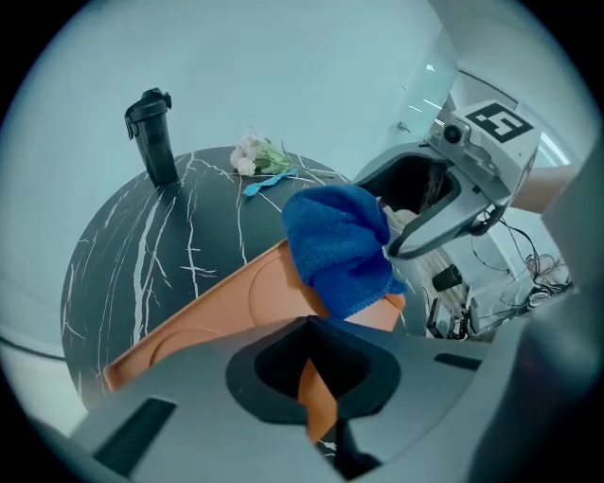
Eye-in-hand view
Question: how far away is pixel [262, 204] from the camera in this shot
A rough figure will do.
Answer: Roughly 0.28m.

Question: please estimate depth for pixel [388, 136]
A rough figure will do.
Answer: Roughly 1.23m.

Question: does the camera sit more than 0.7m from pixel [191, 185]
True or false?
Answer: False.

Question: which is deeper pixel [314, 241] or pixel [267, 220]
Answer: Pixel [267, 220].

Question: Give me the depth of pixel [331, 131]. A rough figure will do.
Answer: Roughly 1.01m.

